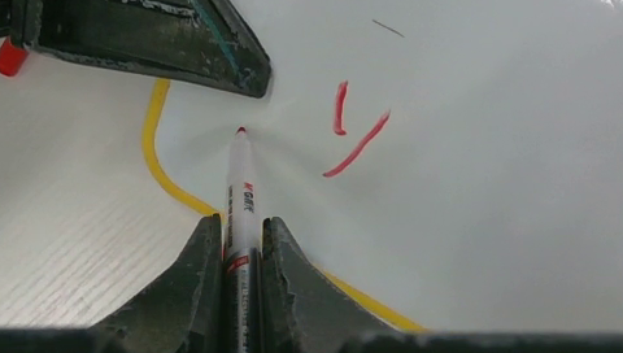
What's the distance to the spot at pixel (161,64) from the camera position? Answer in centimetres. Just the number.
18.8

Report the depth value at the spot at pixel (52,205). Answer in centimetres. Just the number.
24.8

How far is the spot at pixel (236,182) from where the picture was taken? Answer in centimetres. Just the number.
16.8

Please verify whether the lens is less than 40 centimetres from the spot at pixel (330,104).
yes

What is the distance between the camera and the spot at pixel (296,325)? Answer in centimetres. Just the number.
8.0

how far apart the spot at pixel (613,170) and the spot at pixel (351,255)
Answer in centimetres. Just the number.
9.5

